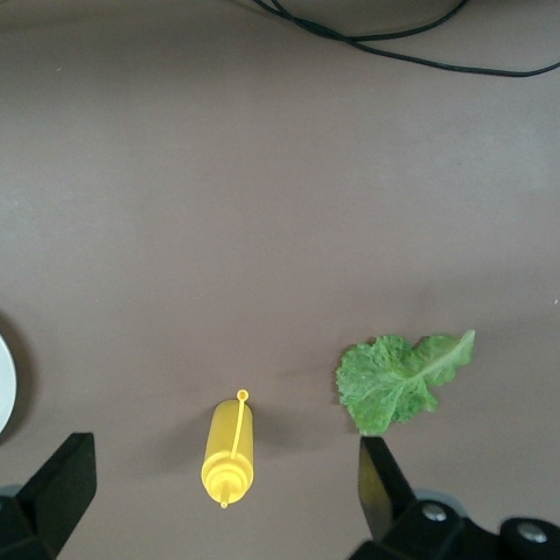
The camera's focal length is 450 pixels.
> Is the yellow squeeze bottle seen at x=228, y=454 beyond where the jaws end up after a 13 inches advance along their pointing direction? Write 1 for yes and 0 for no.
0
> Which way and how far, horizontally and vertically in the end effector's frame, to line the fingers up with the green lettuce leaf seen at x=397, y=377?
Move the gripper 17.4 centimeters right and 9.5 centimeters down.
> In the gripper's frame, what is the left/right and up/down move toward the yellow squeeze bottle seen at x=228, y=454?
It's 1.7 centimeters left and 12.7 centimeters down.
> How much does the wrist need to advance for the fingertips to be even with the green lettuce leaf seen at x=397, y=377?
Approx. 35.6 centimeters.
